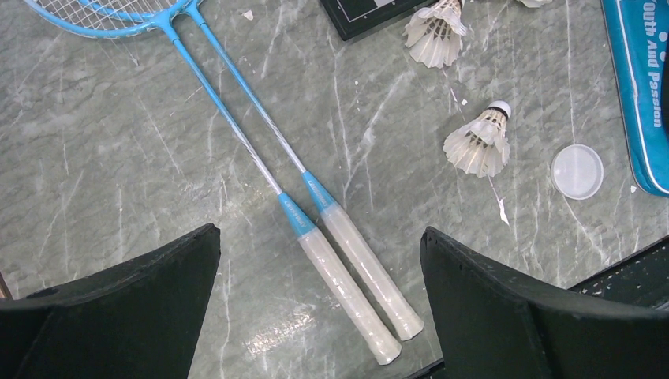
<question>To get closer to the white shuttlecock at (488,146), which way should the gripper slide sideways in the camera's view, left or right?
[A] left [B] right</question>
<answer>[B] right</answer>
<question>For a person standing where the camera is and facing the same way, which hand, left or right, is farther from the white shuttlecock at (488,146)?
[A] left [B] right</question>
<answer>[A] left</answer>
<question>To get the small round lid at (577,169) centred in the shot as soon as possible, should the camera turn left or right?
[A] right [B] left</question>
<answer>[A] right</answer>
